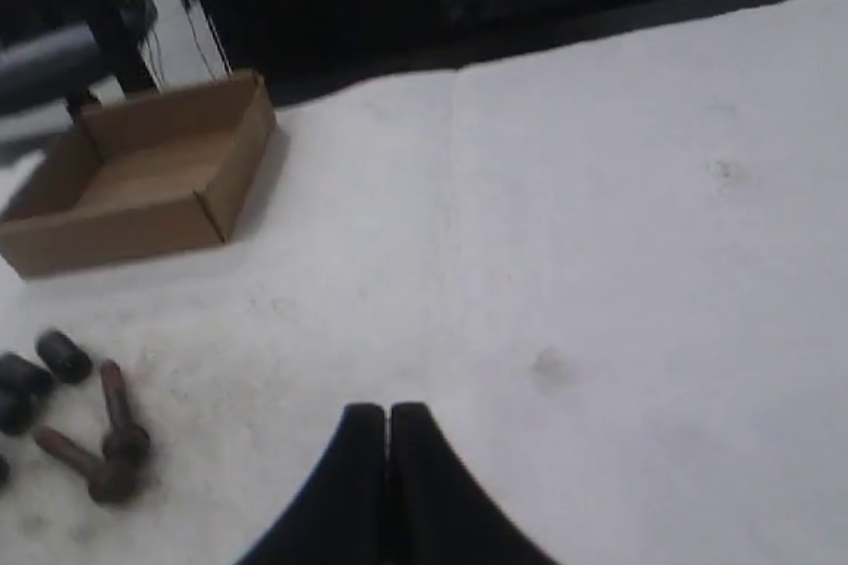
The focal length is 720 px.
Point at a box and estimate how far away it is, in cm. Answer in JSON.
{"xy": [147, 178], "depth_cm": 53.3}
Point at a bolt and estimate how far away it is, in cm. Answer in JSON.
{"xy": [112, 479], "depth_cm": 30.6}
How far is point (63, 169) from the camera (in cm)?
53.8
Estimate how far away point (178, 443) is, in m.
0.324
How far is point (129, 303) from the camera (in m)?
0.415
